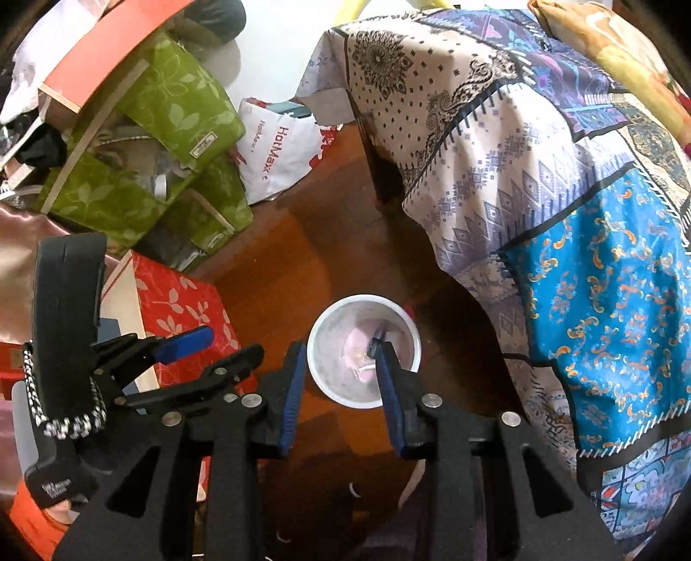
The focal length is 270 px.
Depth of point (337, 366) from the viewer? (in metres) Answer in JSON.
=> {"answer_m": 0.534}
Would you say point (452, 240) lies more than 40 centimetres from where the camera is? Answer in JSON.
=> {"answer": false}
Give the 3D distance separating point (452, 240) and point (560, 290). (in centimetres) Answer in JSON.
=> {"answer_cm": 12.2}
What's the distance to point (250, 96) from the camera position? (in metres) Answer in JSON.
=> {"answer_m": 0.748}
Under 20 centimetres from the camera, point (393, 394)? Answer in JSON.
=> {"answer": true}
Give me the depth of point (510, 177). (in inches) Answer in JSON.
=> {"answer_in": 6.7}
